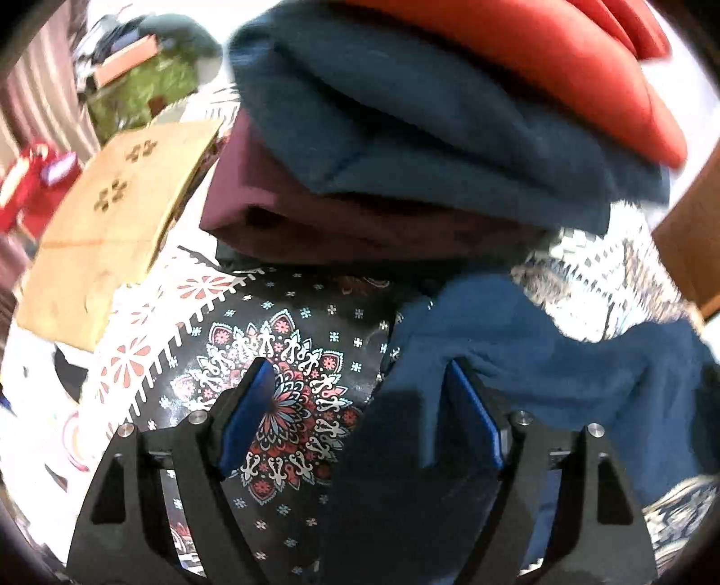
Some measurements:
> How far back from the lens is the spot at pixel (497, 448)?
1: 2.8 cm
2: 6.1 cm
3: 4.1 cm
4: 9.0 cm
2
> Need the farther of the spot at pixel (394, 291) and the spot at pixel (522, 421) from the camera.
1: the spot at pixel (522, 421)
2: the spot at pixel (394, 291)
2
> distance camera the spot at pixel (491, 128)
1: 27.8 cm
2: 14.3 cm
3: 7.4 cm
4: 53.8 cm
3
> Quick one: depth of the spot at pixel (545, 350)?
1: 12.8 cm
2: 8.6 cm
1
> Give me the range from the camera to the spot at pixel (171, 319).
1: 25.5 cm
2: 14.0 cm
2
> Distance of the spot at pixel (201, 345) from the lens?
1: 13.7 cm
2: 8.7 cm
1
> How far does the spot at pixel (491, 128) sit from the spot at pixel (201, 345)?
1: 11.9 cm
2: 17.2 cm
2
